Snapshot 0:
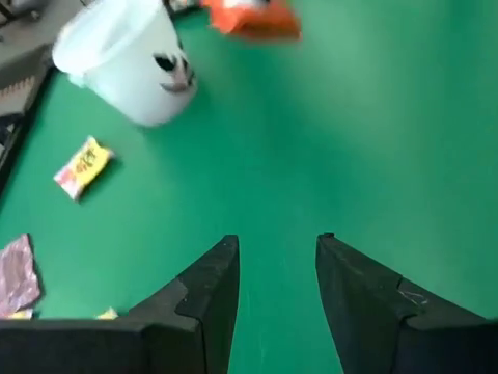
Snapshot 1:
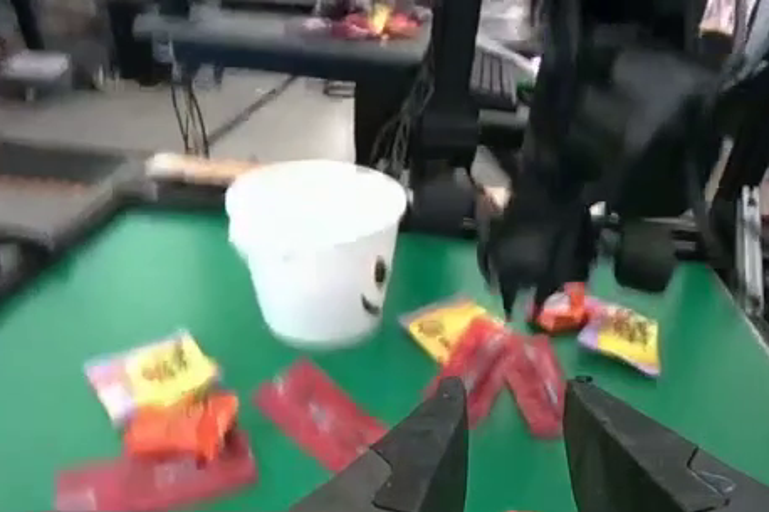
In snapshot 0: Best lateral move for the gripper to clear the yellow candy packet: right.
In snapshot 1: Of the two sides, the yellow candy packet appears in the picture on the right.
